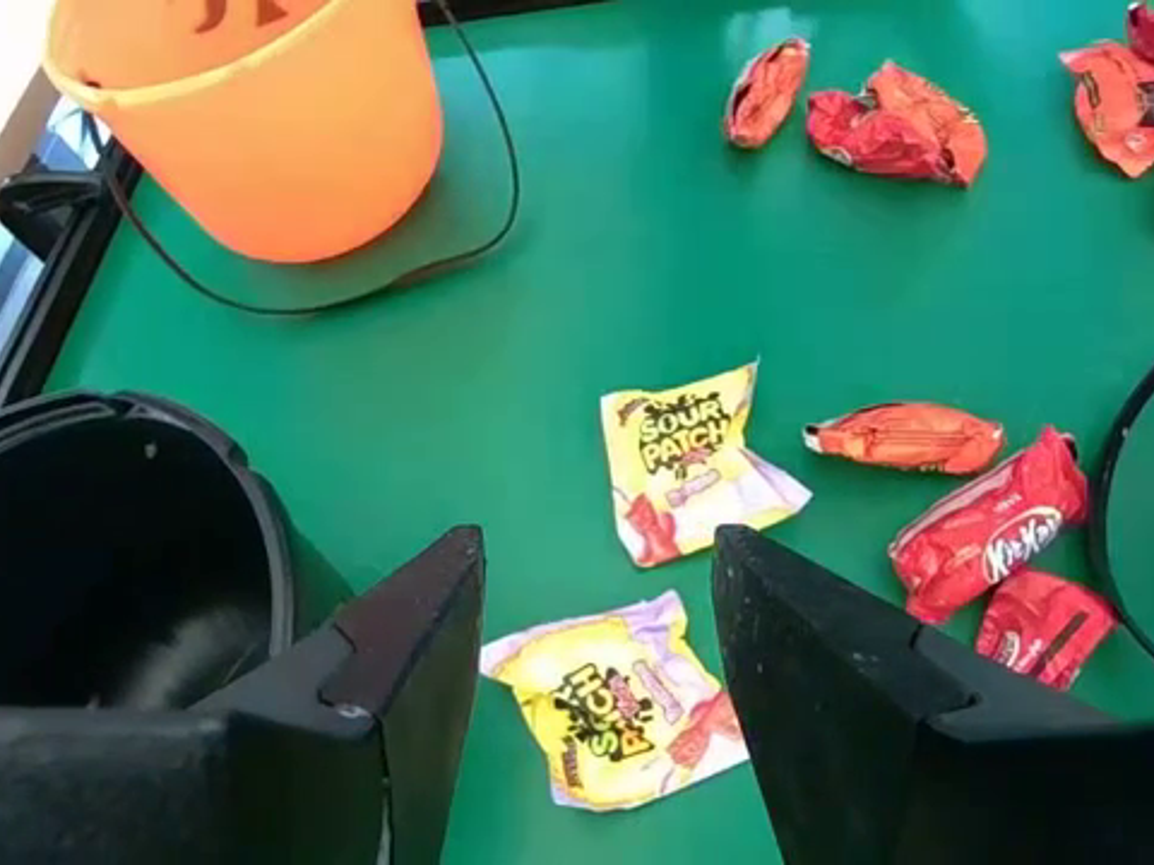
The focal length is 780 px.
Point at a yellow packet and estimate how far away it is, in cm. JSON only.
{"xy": [621, 700], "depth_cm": 27.0}
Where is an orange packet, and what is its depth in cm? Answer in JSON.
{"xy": [926, 436], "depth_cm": 28.9}
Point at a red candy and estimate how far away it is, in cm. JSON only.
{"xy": [1001, 517], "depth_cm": 27.2}
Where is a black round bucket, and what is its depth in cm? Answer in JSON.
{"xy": [78, 565], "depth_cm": 28.9}
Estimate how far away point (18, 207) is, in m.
0.489
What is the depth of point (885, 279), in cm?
35.1
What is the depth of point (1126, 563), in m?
0.273
